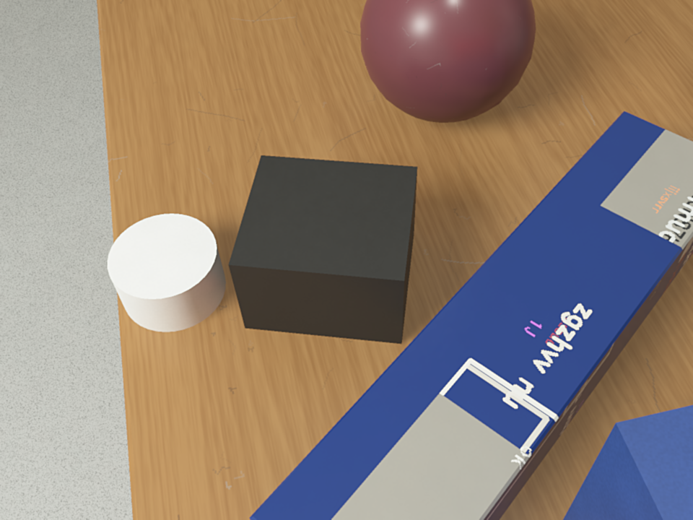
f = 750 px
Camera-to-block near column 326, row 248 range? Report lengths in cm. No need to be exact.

Roughly 25 centimetres from the viewpoint.

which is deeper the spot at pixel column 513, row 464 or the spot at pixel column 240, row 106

I'd go with the spot at pixel column 240, row 106.

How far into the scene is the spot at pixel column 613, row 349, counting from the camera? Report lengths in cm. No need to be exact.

Close to 24 centimetres.

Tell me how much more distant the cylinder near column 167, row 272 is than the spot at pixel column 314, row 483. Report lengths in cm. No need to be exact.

Approximately 6 centimetres.

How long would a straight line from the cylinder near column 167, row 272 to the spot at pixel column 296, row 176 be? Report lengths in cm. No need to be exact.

Roughly 6 centimetres.

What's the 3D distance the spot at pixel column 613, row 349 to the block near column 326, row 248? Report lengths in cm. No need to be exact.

Around 10 centimetres.

